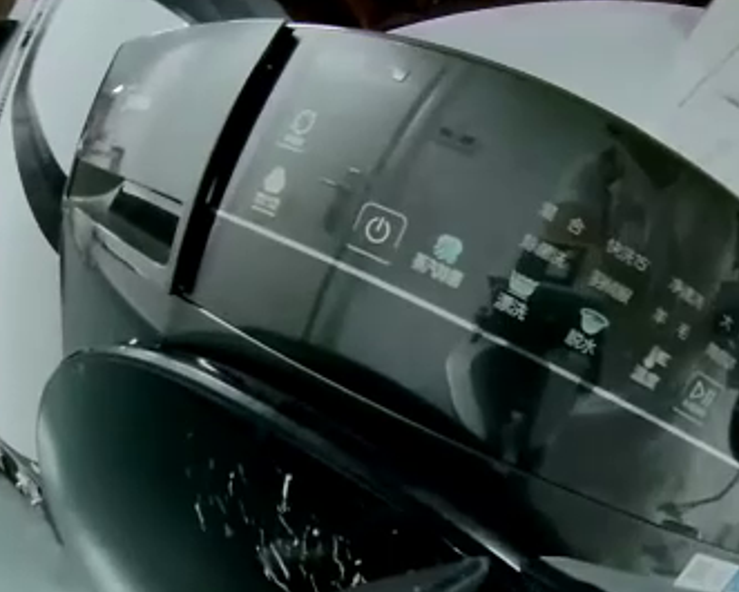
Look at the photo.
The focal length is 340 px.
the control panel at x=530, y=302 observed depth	111 mm.
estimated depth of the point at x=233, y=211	161 mm.
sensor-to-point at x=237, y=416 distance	140 mm.
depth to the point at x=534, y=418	109 mm.
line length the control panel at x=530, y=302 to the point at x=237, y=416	125 mm.
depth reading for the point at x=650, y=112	97 mm.
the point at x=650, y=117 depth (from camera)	97 mm.
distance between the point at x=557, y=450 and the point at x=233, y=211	171 mm.
